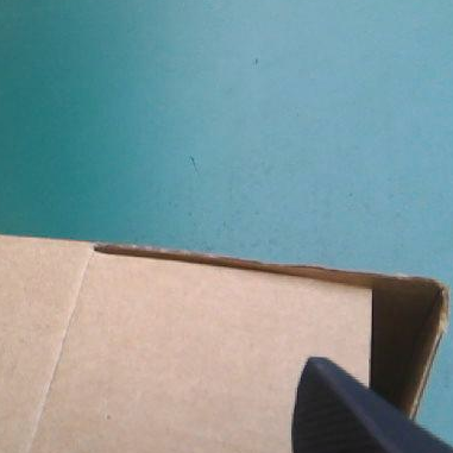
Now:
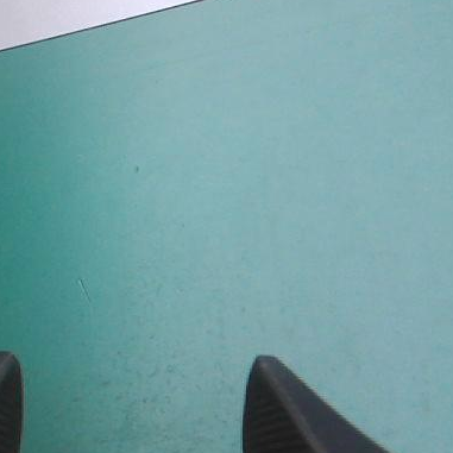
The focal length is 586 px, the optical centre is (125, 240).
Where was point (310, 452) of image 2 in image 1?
on the gripper
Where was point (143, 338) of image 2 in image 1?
[248, 212]
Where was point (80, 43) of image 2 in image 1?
out of view
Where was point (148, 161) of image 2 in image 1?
[268, 54]
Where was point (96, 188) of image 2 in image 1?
[214, 76]
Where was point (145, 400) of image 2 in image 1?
hidden
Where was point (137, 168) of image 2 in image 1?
[256, 60]
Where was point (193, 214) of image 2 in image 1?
[309, 105]
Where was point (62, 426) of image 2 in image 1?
hidden
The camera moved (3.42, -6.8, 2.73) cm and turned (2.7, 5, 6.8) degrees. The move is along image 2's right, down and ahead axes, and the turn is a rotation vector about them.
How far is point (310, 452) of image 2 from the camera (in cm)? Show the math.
Same point in image 1: it moves with the camera, so can't triangulate
Depth by eye ≈ 8.4 cm
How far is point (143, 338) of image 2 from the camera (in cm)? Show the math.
Same point in image 1: (248, 212)
Lens distortion: small
Without the rotation = (248, 212) rotated by (-2.7, -5, -6.8) degrees = (193, 229)
Disparity in y = 229 − 338 = -109 px
Pixels from centre = 229 − 240 = -11 px
Depth = (focal length × move down − pixels from centre × move ahead) / disparity = (586 × (-6.8) − (-11) × 2.73) / (-109) = (-3984.8 − (-30.03)) / (-109) = -3954.77 / (-109) = 36.3 cm
